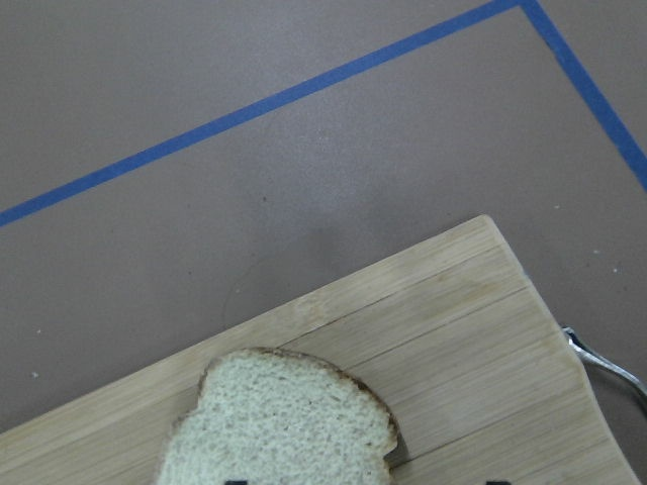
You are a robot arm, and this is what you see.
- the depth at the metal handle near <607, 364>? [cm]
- 20.8 centimeters
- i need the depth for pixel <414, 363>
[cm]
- 21.2 centimeters
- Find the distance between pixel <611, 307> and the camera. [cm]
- 22.1 centimeters
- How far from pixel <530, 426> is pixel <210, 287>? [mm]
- 172 millimeters
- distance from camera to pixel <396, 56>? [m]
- 0.283 meters
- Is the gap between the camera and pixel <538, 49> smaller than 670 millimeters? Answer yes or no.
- Yes
